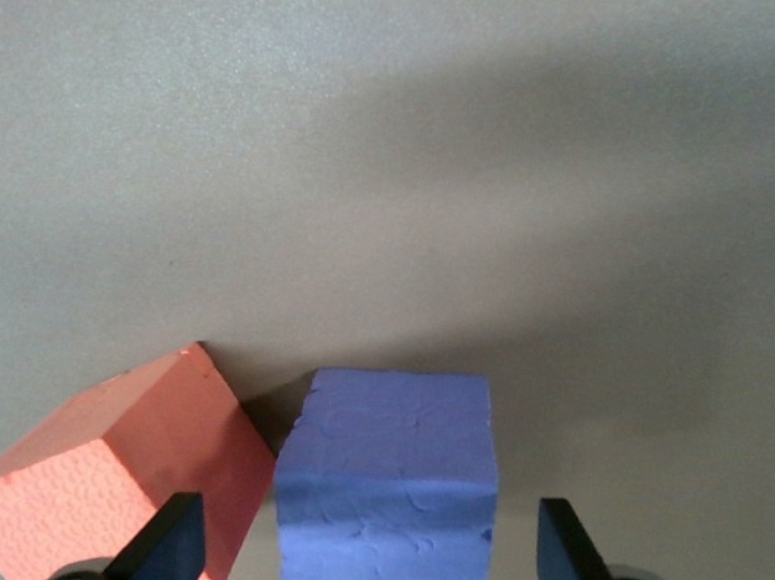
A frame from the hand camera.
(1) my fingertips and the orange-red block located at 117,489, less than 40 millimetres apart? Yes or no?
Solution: no
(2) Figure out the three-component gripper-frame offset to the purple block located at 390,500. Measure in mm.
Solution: right 6 millimetres, up 13 millimetres and back 11 millimetres
